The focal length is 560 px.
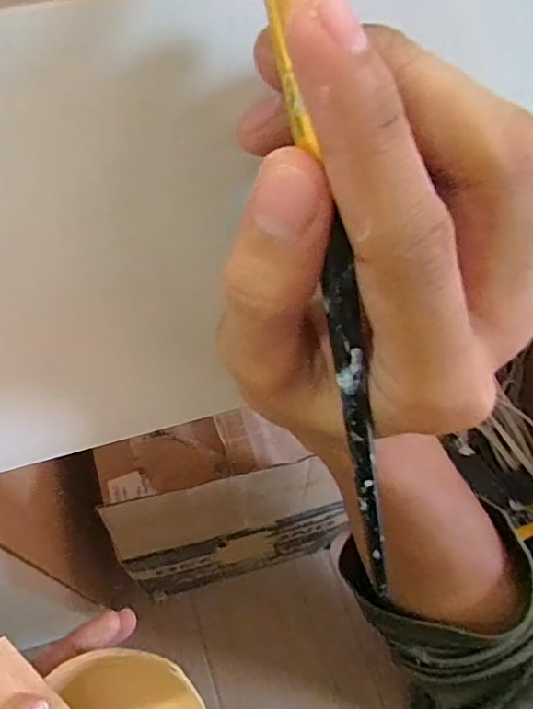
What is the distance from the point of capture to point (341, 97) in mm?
88

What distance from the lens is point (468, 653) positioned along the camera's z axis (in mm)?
285

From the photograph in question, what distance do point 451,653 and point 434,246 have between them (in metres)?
0.254

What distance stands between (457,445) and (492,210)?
72.1cm

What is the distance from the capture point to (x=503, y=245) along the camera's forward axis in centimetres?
11.6

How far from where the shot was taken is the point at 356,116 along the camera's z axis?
89 mm

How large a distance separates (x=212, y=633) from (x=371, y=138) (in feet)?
2.546

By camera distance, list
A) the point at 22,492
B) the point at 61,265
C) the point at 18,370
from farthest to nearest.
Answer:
the point at 22,492 → the point at 18,370 → the point at 61,265

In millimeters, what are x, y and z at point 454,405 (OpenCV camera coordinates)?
(39, 10, 125)

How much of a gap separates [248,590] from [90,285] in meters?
0.692

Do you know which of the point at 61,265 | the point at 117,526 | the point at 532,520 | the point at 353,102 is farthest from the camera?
the point at 532,520

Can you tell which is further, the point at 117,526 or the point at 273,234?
the point at 117,526

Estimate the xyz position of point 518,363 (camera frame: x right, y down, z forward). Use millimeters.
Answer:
(373, 10, 881)

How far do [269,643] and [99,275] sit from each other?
0.710 m

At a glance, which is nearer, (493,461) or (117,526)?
(117,526)

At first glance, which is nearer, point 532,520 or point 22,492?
point 22,492

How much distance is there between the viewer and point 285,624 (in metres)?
0.756

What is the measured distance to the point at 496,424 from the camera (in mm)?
755

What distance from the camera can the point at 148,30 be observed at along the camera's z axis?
0.343 feet

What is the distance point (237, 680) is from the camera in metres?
0.731

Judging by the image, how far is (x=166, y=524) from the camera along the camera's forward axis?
1.842 feet

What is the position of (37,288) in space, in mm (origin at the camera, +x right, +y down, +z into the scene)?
(-70, -21, 162)

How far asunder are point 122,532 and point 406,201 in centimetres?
52.2
